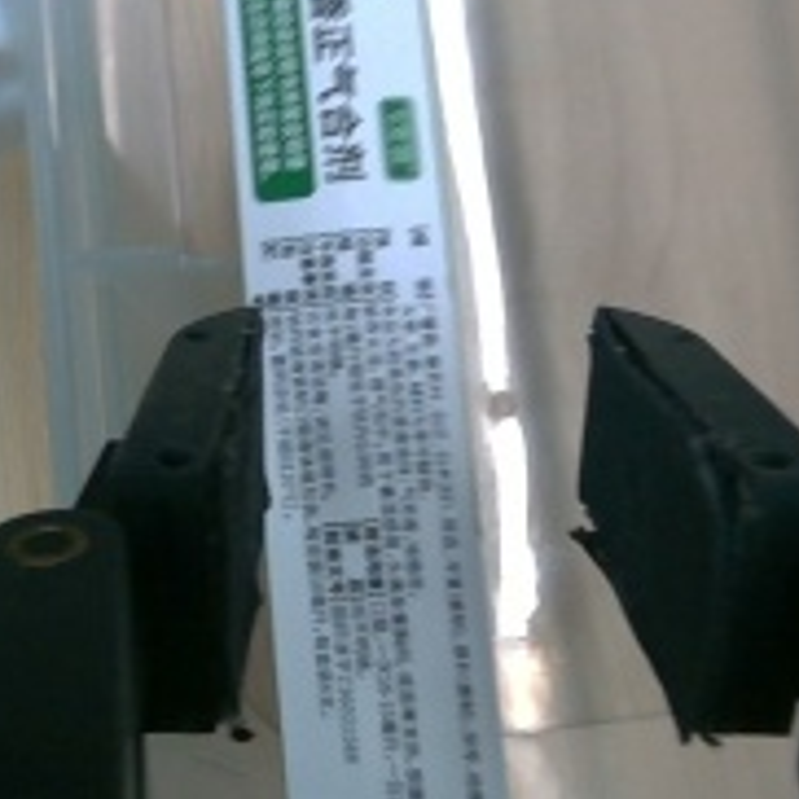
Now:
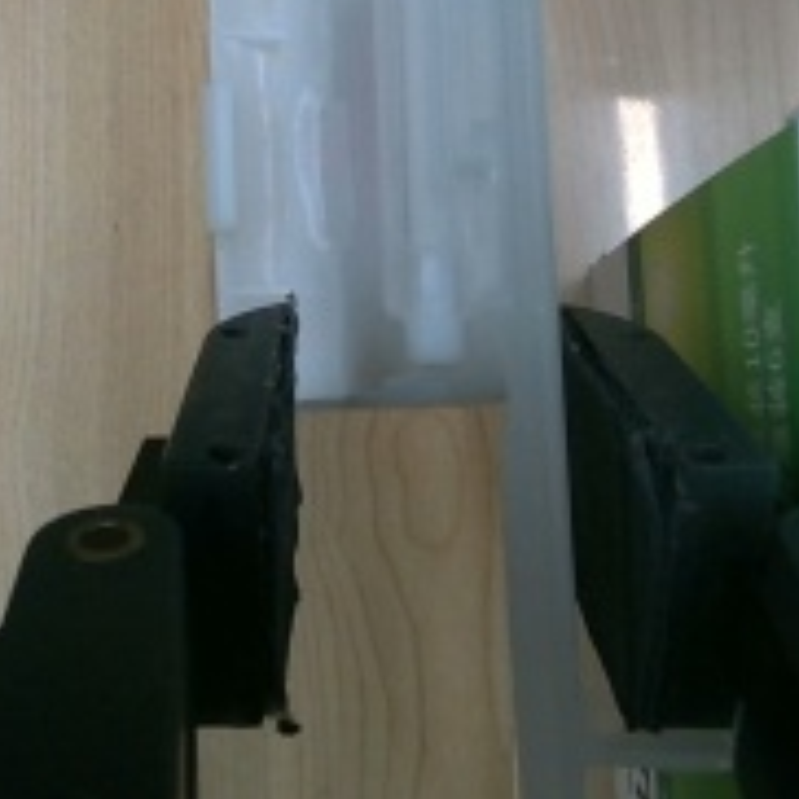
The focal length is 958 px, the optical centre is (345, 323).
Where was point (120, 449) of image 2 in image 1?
out of view
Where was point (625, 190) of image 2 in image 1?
hidden
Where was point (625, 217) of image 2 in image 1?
hidden
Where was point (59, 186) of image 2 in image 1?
out of view
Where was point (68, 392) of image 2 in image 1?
out of view
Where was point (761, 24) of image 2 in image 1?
out of view
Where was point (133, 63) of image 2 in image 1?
out of view
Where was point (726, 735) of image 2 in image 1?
on the gripper
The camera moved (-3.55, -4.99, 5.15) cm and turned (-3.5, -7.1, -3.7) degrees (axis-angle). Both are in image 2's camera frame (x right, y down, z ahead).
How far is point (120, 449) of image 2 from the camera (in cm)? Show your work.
Same point in image 1: out of view, so can't triangulate
Estimated depth ≈ 17.7 cm
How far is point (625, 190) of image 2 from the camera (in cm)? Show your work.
Same point in image 1: hidden, so can't triangulate
Estimated depth ≈ 17.3 cm
